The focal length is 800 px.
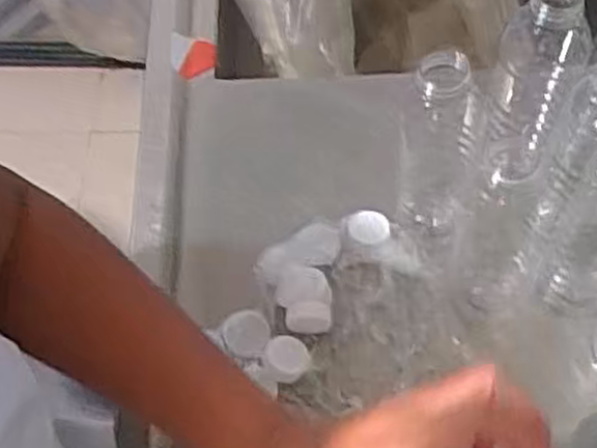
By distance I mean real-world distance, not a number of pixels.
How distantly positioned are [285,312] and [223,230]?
0.10m

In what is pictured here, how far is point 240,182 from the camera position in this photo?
2.123ft

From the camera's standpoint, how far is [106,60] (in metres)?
1.79

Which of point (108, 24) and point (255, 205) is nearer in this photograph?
point (255, 205)

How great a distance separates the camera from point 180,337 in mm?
418

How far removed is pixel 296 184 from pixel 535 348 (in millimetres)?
218

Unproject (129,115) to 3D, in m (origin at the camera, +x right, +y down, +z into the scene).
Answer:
(-0.376, -0.240, 1.779)

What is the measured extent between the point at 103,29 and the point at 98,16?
0.04m

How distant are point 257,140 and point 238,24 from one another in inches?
6.69

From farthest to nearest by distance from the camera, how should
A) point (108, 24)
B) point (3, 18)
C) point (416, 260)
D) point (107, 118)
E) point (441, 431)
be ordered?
point (3, 18) > point (107, 118) > point (108, 24) > point (416, 260) > point (441, 431)

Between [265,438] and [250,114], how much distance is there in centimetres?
34.9

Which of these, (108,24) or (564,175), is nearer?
(564,175)

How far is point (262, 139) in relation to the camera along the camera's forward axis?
0.66 metres

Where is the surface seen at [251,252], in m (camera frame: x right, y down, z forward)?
(-0.037, 0.022, 0.625)

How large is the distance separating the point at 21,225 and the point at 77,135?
1.43 meters

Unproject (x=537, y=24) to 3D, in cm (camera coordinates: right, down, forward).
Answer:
(14.4, -12.0, 48.8)

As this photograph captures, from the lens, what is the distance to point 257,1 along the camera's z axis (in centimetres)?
76.1

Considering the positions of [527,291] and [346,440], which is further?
[527,291]

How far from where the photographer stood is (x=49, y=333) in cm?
41.9

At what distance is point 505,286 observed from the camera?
0.57 meters

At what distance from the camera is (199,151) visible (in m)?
0.67

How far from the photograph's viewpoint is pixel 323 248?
0.59 m

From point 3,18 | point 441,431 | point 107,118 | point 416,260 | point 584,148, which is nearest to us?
point 441,431
